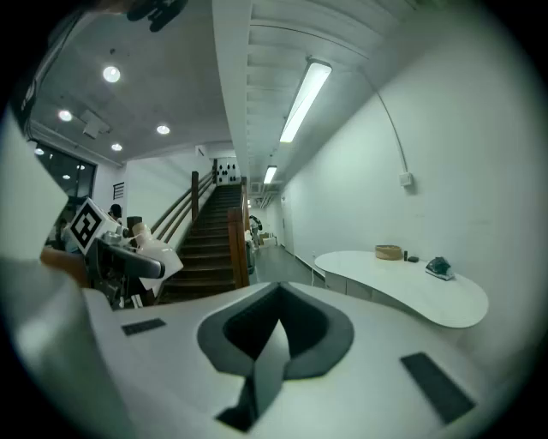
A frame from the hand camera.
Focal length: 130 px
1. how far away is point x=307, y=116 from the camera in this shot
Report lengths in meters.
1.598 meters
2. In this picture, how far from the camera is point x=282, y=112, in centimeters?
153.7 centimeters
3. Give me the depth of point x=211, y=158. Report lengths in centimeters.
468.3 centimeters
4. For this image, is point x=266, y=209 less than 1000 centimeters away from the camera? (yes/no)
Yes
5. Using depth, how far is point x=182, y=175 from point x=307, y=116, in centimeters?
308.0 centimeters
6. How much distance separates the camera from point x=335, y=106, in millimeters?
1241 millimeters
